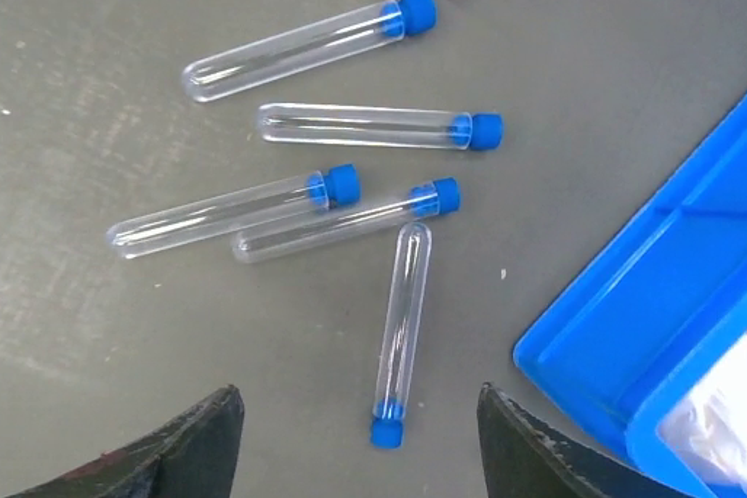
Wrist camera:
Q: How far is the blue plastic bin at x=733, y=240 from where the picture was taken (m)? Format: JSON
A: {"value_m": 0.186}
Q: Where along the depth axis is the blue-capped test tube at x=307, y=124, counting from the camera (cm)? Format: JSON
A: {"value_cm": 20.0}
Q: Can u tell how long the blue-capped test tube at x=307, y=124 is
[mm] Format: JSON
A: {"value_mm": 87}
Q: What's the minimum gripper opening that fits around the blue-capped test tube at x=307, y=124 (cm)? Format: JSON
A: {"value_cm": 1.3}
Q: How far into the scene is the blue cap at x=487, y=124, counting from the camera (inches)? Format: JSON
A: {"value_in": 8.1}
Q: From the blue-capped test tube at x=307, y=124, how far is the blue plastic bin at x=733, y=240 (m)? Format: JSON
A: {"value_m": 0.149}
